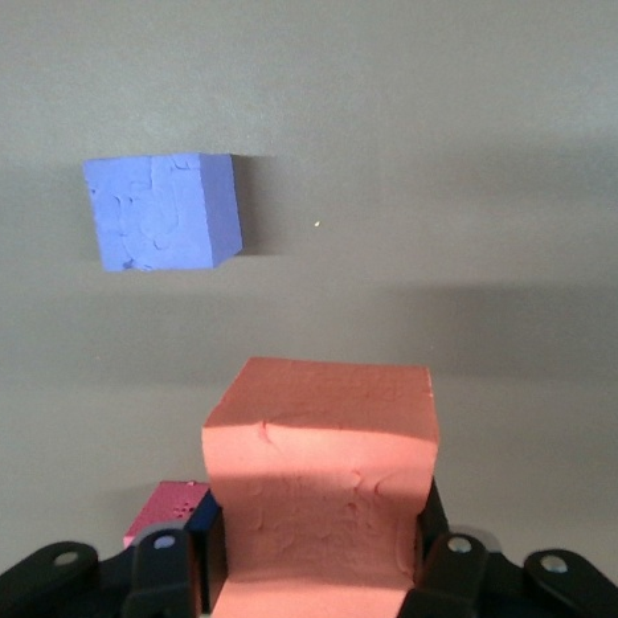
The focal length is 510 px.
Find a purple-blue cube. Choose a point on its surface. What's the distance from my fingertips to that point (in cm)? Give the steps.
Where the fingertips would meet: pixel (325, 517), depth ~ 16.4 cm
Purple-blue cube: pixel (163, 211), depth ~ 26.3 cm
Ahead = object depth - fingertip depth = 26.3 - 16.4 = 9.9 cm
Right of the fingertips ~ -9.0 cm
Down from the fingertips ~ -12.0 cm
Distance = sqrt(ahead**2 + right**2 + down**2) = sqrt(9.9**2 + (-9.0)**2 + (-12.0)**2) = 18.0 cm
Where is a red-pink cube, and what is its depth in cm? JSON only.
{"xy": [166, 510], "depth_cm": 35.9}
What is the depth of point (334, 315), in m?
0.338
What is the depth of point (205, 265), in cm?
27.1
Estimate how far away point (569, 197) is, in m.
0.306
